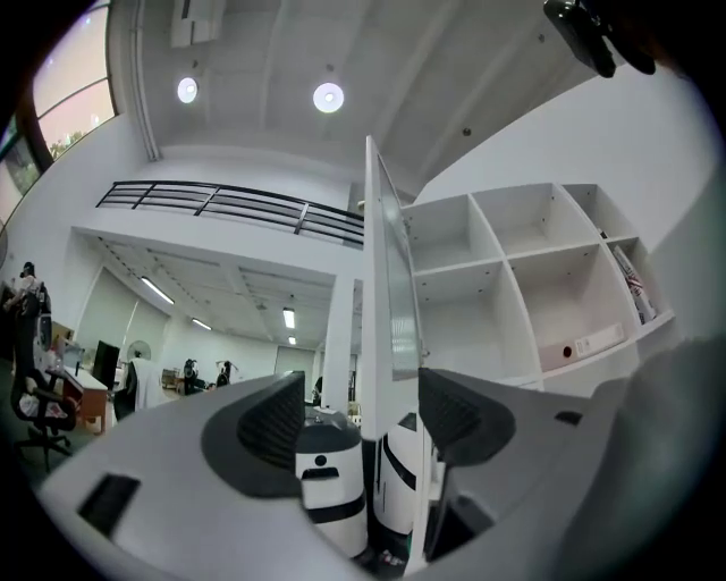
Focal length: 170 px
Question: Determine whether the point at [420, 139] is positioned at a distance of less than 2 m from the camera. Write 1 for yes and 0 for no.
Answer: 0

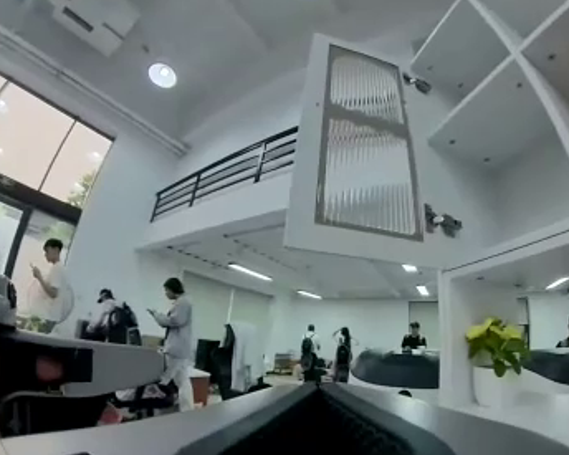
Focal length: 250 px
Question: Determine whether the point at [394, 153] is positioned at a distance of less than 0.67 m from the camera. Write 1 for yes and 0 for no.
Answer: 1

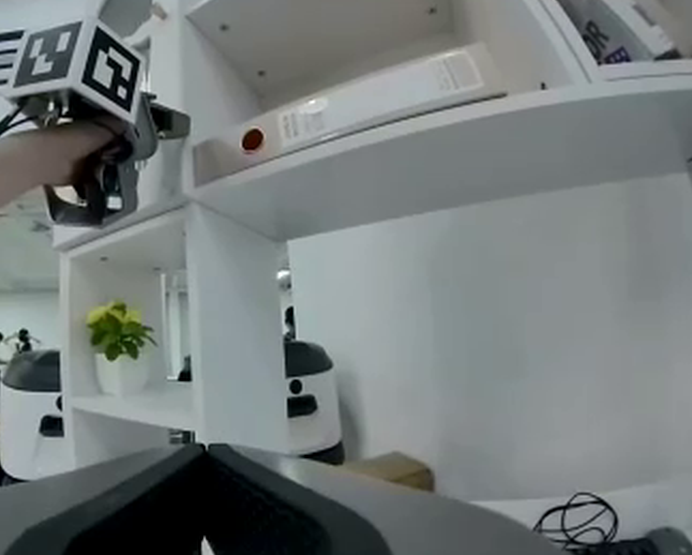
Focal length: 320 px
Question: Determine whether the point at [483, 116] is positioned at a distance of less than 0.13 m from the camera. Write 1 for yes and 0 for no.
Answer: 0

